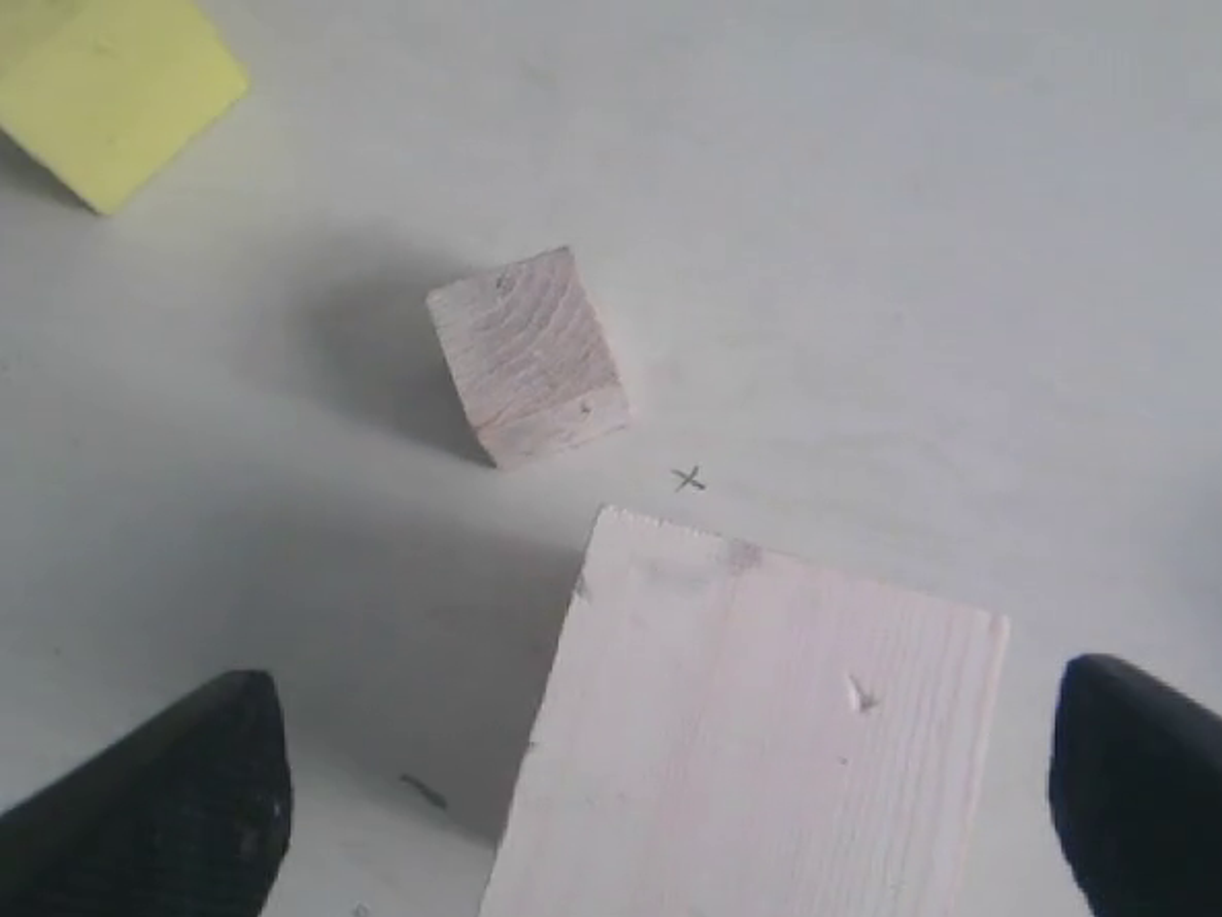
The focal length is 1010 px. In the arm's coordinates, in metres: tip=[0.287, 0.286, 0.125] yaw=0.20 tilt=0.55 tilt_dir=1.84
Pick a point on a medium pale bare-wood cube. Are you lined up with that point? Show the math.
Medium pale bare-wood cube: at (744, 802)
Going straight down, the gripper lands at: (671, 706)
Error right in the picture ≈ 0.013 m
Error up in the picture ≈ -0.016 m
Picture right, in the arm's axes = (cos(yaw), sin(yaw)) = (cos(0.20), sin(0.20)) = (0.980, 0.199)
Picture up, in the arm's axes = (-sin(yaw), cos(yaw)) = (-0.199, 0.980)
Move = error right × picture right + error up × picture up = 0.013 × (0.980, 0.199) + (-0.016) × (-0.199, 0.980) = (0.016, -0.013) m
New position = tip + move = (0.287, 0.286) + (0.016, -0.013) = (0.303, 0.273) m
Distance to move = √(0.016² + (-0.013)²) = 0.021 m
Lined up (within 0.02 m)? 0.021 ≥ 0.02, so no
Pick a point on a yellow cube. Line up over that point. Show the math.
Yellow cube: at (108, 81)
Going straight down, the gripper lands at: (671, 706)
Error right in the picture ≈ -0.151 m
Error up in the picture ≈ 0.156 m
Picture right, in the arm's axes = (cos(yaw), sin(yaw)) = (cos(0.20), sin(0.20)) = (0.980, 0.199)
Picture up, in the arm's axes = (-sin(yaw), cos(yaw)) = (-0.199, 0.980)
Move = error right × picture right + error up × picture up = -0.151 × (0.980, 0.199) + 0.156 × (-0.199, 0.980) = (-0.179, 0.123) m
New position = tip + move = (0.287, 0.286) + (-0.179, 0.123) = (0.108, 0.409) m
Distance to move = √((-0.179)² + 0.123²) = 0.217 m
Already lined up (within 0.02 m)? 0.217 ≥ 0.02, so no
